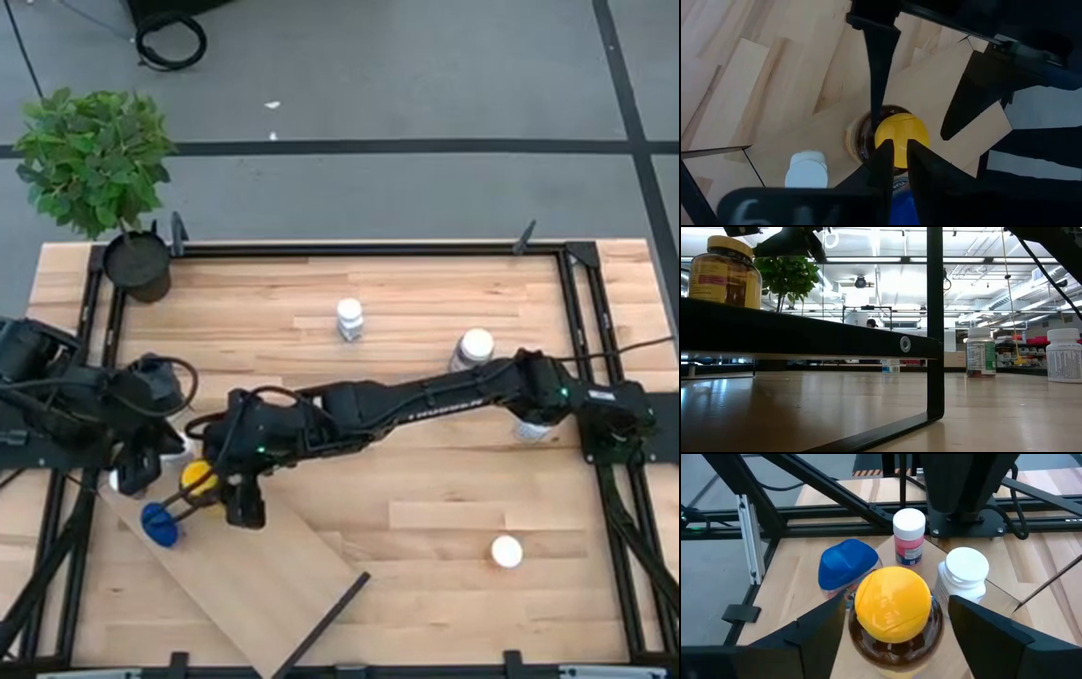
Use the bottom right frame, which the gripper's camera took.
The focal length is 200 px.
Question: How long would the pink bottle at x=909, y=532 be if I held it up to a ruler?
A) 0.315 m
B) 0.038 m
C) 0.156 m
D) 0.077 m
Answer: D

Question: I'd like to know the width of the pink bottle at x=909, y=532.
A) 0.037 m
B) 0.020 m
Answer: A

